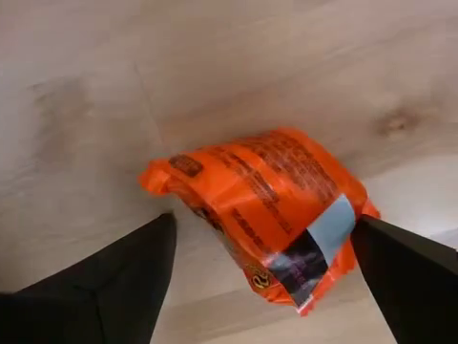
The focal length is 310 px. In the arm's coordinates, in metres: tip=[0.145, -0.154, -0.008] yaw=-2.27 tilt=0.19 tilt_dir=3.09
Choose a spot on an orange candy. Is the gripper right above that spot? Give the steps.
Orange candy: at (260, 215)
Spot straight below the gripper: (263, 229)
Error right in the picture ≈ -0.006 m
Error up in the picture ≈ 0.021 m
Picture right, in the arm's axes = (cos(yaw), sin(yaw)) = (cos(-2.27), sin(-2.27)) = (-0.644, -0.765)
Picture up, in the arm's axes = (-sin(yaw), cos(yaw)) = (0.765, -0.644)
Move = error right * picture right + error up * picture up = -0.006 * (-0.644, -0.765) + 0.021 * (0.765, -0.644) = (0.020, -0.009) m
New position = tip + move = (0.145, -0.154) + (0.020, -0.009) = (0.165, -0.163) m
Distance to move = sqrt(0.020^2 + (-0.009)^2) = 0.022 m
Lined up (within 0.02 m)? 0.022 >= 0.02, so no
